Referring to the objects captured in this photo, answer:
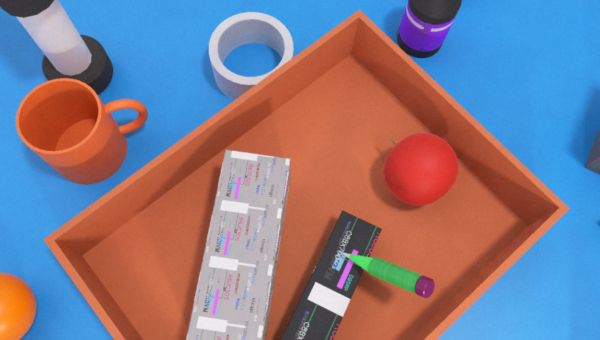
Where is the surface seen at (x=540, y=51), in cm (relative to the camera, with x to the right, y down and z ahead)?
(30.0, -14.8, 66.5)

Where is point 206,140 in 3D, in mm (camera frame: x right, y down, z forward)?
(-98, -31, 555)

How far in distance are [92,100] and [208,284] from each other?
0.24 m

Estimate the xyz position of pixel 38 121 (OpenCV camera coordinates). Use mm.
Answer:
(-273, -51, 555)

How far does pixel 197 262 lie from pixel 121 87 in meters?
0.23

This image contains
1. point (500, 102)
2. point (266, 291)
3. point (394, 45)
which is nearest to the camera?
point (266, 291)

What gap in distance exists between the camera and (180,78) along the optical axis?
0.64 meters

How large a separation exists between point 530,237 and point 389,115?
0.21m

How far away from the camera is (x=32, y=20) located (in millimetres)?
503

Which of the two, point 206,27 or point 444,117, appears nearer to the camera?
point 444,117

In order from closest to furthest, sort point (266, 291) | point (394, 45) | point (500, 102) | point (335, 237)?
point (266, 291)
point (335, 237)
point (394, 45)
point (500, 102)

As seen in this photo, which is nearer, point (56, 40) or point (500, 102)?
point (56, 40)

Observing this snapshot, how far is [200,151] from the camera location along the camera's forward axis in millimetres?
567

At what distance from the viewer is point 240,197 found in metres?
0.51

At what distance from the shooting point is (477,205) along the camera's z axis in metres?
0.59

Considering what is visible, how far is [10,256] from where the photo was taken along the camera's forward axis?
0.56m

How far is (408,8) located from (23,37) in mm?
466

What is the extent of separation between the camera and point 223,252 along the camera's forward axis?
0.49 m

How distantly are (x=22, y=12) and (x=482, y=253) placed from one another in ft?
1.67

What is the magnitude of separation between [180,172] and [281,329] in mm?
196

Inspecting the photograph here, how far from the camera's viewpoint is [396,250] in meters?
0.57

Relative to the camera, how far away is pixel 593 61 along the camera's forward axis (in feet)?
2.17
